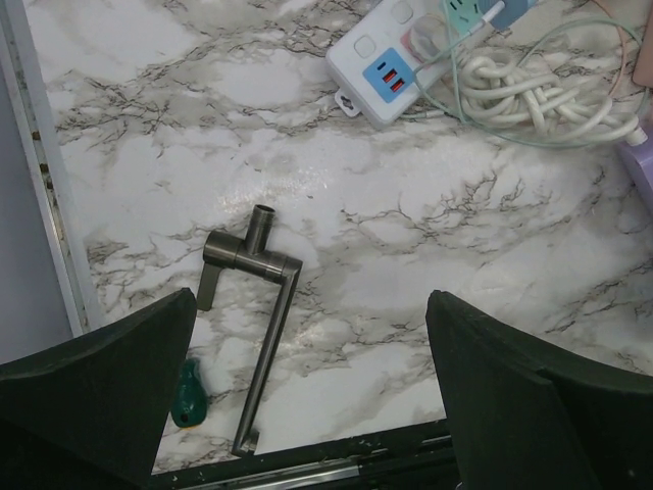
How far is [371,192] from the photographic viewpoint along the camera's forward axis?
0.374 meters

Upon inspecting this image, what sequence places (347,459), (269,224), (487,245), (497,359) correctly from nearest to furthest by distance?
1. (497,359)
2. (269,224)
3. (487,245)
4. (347,459)

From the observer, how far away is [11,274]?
36.1 cm

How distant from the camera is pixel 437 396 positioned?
15.43 inches

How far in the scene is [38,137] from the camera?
0.386 metres

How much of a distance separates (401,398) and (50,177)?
40.8 cm

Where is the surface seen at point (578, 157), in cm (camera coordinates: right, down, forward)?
(23.4, -8.7, 37.3)

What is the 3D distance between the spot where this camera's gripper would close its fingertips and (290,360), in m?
0.256

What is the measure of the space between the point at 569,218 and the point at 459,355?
0.334 m

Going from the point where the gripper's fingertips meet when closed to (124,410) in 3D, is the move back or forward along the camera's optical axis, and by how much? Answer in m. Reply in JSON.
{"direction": "back", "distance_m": 0.052}

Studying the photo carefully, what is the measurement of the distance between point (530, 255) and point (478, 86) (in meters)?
0.167

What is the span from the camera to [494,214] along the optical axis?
37.7 centimetres

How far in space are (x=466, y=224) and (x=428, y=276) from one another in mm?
61

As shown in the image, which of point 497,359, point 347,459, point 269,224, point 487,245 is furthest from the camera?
point 347,459

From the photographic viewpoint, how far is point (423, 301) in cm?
38.3

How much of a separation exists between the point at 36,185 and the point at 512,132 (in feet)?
1.518

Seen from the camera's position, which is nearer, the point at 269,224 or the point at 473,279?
the point at 269,224

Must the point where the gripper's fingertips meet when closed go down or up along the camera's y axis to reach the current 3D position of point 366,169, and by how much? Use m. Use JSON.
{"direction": "up", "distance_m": 0.093}

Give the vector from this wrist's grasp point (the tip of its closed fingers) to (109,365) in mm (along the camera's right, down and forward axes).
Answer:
(-44, 8, -59)

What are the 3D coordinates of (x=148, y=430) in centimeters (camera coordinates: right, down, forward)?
(-5.0, 5.0, 11.0)

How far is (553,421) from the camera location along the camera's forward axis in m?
0.067

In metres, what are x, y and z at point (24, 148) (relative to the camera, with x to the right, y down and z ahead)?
(-0.300, -0.100, 0.389)

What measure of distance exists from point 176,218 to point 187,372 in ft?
0.464

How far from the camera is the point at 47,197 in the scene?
0.392 metres

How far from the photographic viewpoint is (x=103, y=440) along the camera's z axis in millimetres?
88

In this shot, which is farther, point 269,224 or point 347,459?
point 347,459

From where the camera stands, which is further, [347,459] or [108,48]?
[347,459]
